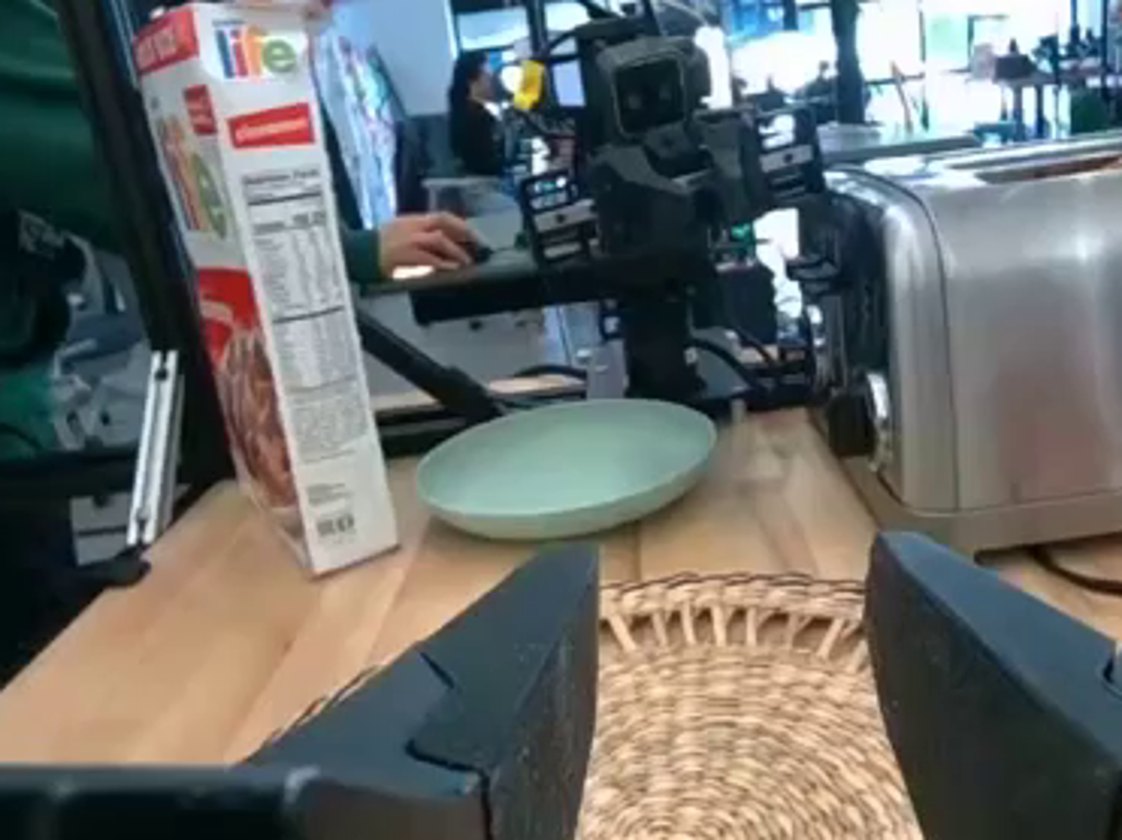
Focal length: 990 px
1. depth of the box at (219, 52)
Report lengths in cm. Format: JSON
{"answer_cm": 49.9}
